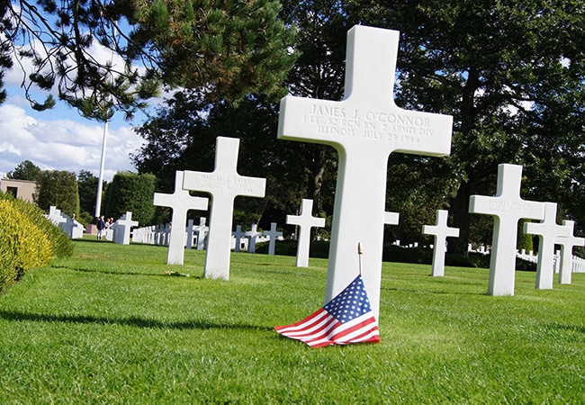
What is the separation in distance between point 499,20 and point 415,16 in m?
2.89

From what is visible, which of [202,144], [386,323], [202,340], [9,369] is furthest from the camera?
[202,144]

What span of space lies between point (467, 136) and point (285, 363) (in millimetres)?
19488

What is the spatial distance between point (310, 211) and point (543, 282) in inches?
273

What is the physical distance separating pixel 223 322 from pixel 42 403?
268 cm

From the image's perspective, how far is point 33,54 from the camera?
493 inches

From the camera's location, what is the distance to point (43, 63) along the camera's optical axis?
491 inches

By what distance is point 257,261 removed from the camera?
65.7ft

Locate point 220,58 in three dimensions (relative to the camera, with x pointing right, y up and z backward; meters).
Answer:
(-1.17, 2.36, -11.11)

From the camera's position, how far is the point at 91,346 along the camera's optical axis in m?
4.79

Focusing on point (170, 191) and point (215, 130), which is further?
point (170, 191)

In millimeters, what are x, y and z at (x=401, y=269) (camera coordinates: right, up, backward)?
(3319, -2035, -20641)

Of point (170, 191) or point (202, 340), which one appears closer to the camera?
point (202, 340)

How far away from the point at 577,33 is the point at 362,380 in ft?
71.9

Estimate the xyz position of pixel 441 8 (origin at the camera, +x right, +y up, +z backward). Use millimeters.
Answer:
(5140, 6693, -23469)

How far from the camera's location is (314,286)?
1101 cm

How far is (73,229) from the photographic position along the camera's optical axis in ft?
102

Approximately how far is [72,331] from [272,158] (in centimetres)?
2432

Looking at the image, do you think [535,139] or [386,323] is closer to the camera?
[386,323]

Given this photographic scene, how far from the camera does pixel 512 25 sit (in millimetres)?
23344

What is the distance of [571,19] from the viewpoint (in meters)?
23.0

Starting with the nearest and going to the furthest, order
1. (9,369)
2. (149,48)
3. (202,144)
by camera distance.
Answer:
(9,369) → (149,48) → (202,144)

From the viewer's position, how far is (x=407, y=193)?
28406mm
